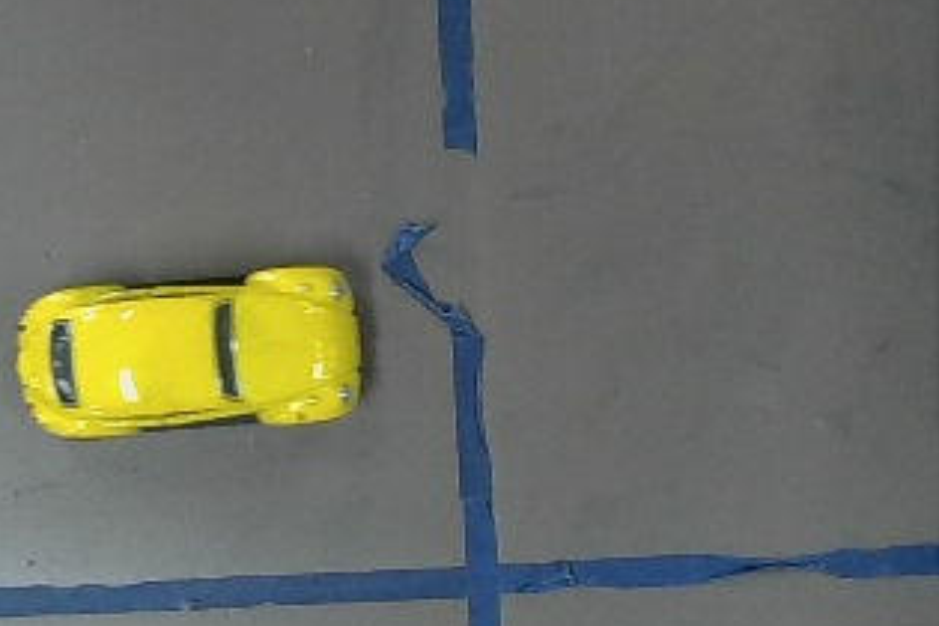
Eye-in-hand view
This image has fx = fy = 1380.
Q: Can the hand, opened 2.6 inches, get around the car?
A: Yes
Q: Compute the real length of the car. Round it.
A: At full length, the car measures close to 4 inches.
Q: depth from camera for the car
Round it.
A: Relative to the camera, the car sits at a depth of 16 inches.
